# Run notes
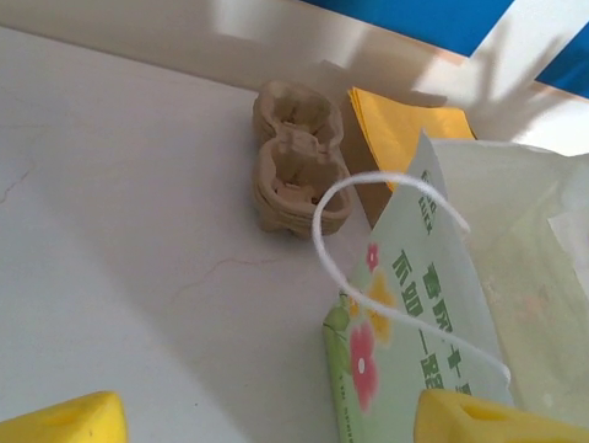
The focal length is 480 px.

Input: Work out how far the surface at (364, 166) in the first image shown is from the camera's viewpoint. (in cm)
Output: 62.6 centimetres.
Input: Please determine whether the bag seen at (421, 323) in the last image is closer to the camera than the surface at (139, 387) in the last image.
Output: Yes.
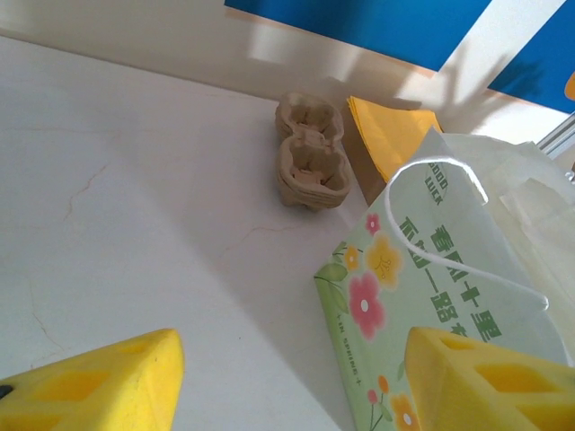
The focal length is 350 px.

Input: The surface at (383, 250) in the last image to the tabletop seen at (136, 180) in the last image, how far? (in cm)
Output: 32.6 centimetres.
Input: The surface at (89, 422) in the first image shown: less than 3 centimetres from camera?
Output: No.
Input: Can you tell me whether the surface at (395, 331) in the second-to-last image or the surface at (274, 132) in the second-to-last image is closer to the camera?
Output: The surface at (395, 331) in the second-to-last image.
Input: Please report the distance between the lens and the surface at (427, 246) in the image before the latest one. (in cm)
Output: 28.4 centimetres.
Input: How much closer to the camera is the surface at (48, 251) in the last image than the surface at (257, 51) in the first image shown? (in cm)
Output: 29.8 centimetres.
